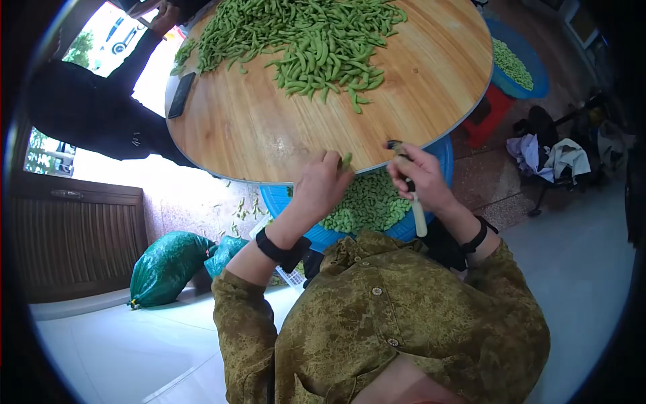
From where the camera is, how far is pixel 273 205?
0.44 meters

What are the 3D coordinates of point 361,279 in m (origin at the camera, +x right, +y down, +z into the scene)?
(0.048, 0.113, 0.259)

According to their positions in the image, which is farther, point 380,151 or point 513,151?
point 513,151

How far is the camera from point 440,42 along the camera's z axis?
34.5 centimetres

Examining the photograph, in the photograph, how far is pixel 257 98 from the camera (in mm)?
427

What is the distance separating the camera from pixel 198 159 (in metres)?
0.46

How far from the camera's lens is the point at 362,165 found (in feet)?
1.22

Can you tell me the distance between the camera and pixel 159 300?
31.02 inches

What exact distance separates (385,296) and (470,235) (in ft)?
0.62

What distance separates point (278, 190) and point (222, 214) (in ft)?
3.57

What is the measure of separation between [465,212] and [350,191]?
291 millimetres

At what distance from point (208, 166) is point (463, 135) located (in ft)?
4.30

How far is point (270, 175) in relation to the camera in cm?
40.8

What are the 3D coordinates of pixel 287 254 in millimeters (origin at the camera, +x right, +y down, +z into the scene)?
(-64, 97, 327)

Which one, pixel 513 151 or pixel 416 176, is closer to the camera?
pixel 416 176

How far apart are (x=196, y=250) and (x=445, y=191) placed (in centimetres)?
148.4

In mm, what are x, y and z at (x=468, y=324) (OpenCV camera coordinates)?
(149, 136, 146)

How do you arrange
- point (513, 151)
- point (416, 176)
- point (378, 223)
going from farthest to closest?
point (513, 151) > point (378, 223) > point (416, 176)

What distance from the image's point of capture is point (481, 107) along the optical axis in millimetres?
679

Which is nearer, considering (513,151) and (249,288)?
(249,288)

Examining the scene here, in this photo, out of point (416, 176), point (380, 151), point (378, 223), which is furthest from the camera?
point (378, 223)

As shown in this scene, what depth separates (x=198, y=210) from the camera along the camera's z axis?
1.39 meters

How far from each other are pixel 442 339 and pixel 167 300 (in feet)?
4.38
